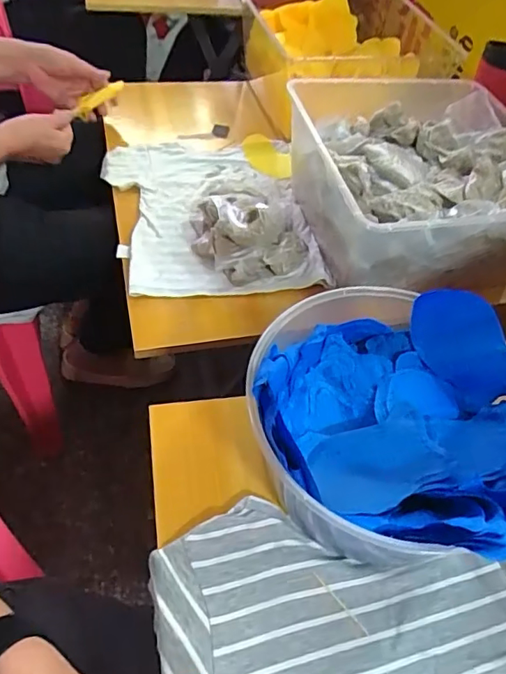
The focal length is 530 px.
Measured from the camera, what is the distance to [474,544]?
302mm

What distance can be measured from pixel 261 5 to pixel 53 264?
682 mm

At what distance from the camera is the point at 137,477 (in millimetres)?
1013

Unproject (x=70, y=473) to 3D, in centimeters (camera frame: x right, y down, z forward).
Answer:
(-35.1, 26.2, 101.2)

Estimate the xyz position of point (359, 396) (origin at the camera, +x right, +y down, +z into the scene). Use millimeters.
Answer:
(91, 51, 449)

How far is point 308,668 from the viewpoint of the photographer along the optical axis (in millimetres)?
357

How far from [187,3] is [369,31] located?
39.5cm

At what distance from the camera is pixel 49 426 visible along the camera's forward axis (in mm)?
1047

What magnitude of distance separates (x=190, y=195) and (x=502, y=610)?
61.3 cm

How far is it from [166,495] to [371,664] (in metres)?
0.196

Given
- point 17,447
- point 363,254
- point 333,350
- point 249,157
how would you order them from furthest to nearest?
point 17,447 → point 249,157 → point 363,254 → point 333,350

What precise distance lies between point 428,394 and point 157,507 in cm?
24.6

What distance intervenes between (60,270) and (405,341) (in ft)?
1.580

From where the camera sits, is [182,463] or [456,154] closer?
[182,463]

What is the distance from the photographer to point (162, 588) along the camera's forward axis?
38.0 cm

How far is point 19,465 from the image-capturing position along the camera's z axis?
1005 millimetres

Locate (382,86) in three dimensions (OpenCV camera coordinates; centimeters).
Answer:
(18.5, -35.5, 74.8)

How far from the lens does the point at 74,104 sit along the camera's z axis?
0.835 metres

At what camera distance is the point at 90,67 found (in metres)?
0.861

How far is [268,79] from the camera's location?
994 millimetres

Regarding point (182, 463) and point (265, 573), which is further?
point (182, 463)

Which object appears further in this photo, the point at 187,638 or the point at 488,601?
the point at 488,601

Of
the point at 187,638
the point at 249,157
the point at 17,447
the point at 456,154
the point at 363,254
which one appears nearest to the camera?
the point at 187,638
